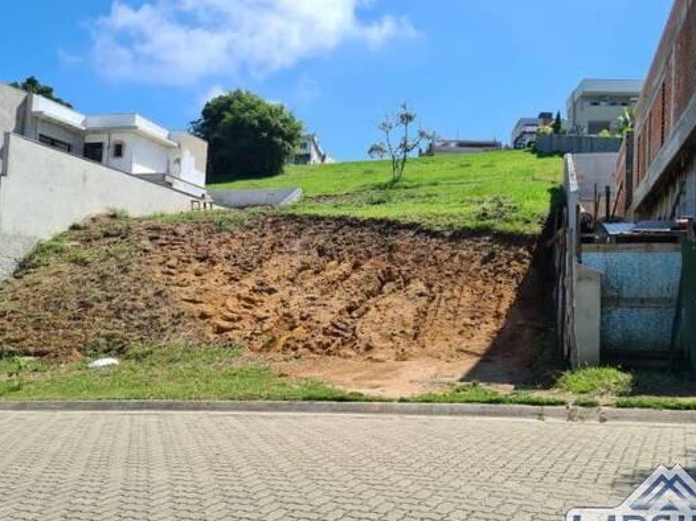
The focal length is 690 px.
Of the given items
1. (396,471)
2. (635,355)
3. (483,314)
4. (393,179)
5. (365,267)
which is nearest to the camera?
(396,471)

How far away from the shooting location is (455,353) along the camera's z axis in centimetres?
1402

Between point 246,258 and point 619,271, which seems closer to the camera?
point 619,271

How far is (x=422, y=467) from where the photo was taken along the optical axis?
19.7 ft

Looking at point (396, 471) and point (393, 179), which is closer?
point (396, 471)

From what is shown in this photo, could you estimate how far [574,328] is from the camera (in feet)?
36.7

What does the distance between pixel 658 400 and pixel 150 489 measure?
6.61 metres

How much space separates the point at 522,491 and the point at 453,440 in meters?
2.36

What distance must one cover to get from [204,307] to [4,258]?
22.7ft

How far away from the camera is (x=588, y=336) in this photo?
11014mm

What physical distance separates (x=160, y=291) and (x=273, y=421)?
9.77 m

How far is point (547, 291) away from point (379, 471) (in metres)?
11.1

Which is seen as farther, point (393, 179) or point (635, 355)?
point (393, 179)

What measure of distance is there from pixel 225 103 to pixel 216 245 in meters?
43.6

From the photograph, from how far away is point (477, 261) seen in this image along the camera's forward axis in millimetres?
17430

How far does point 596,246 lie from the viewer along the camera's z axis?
1137cm

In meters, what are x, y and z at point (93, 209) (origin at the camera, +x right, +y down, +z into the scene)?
(-8.77, -1.75, 24.07)

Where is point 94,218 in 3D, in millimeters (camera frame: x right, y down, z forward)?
(-8643, -1422, 23827)

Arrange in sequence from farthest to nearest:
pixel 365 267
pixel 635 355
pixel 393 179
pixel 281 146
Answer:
pixel 281 146 → pixel 393 179 → pixel 365 267 → pixel 635 355

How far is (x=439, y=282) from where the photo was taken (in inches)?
665

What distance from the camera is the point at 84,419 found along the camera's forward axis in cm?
1017

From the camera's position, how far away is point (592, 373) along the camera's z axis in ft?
34.3

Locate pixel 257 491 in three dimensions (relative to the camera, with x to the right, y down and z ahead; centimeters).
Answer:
(-69, 176, 528)
